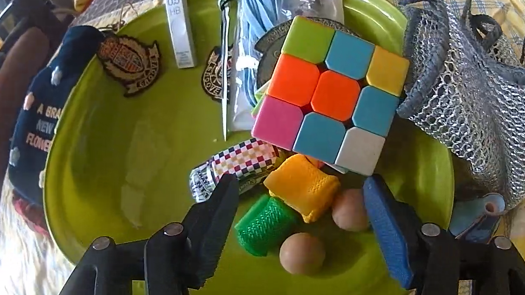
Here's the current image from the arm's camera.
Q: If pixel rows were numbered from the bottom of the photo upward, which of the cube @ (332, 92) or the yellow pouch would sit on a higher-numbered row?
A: The cube
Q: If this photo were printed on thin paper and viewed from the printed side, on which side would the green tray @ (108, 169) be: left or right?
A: Left
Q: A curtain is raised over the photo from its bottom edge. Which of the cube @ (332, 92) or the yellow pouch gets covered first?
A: The yellow pouch
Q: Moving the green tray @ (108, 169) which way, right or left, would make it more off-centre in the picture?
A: Left
